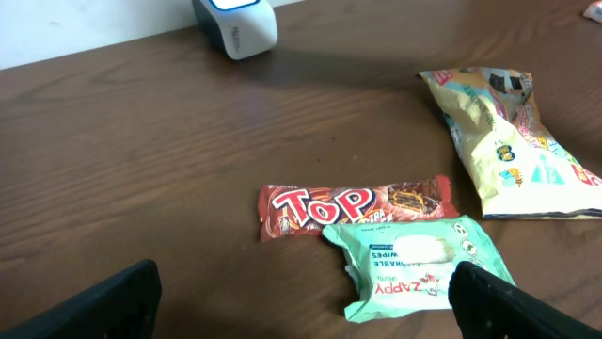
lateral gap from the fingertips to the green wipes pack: right 7.1 centimeters
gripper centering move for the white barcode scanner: left 8.9 centimeters, up 7.1 centimeters
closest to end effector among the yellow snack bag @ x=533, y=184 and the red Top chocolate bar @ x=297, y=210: the red Top chocolate bar
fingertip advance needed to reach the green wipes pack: 9.2 centimeters
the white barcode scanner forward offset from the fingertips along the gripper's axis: 38.7 centimeters
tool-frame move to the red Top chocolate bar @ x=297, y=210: left 0.4 centimeters, down 7.1 centimeters, forward 14.5 centimeters
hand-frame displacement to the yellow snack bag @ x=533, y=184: right 18.6 centimeters, down 4.5 centimeters, forward 14.3 centimeters
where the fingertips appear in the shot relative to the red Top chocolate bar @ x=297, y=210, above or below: below
